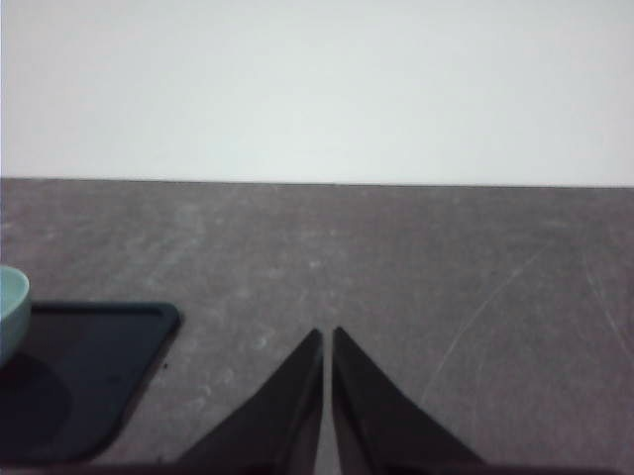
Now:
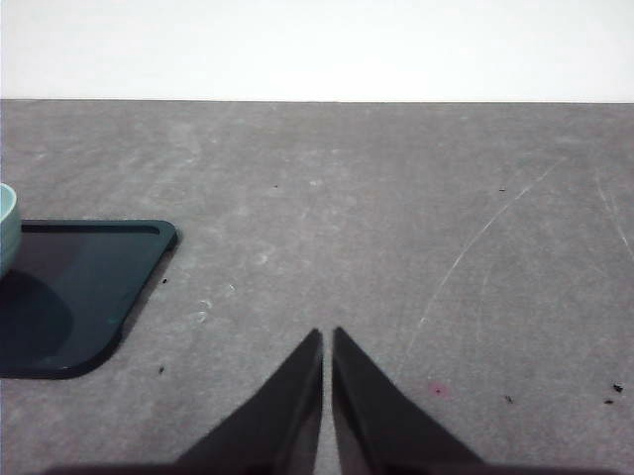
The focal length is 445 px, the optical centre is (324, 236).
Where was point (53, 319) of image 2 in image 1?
[55, 405]
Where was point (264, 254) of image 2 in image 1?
[263, 338]
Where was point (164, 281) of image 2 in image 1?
[165, 366]
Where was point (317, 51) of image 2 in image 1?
[317, 139]
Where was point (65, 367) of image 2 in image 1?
[65, 457]
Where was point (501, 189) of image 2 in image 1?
[493, 272]
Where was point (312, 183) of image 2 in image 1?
[311, 264]
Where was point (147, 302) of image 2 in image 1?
[147, 388]
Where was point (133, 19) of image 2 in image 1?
[147, 109]
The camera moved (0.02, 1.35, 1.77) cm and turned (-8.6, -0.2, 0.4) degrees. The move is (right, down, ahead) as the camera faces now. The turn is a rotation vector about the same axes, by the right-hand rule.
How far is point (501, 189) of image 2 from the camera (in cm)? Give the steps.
Match in image 1: (493, 272)
Lens distortion: small
Without the rotation = (493, 272) rotated by (8.6, 0.2, -0.4) degrees = (495, 204)
Parallax in y = 204 - 189 = 15 px
Pixels from centre = 204 - 236 = -32 px
Depth = (focal length × move down - pixels from centre × move ahead) / parallax = (445 × 1.35 - (-32) × 1.77) / 15 = (600.75 - (-56.64)) / 15 = 657.39 / 15 = 43.8 cm
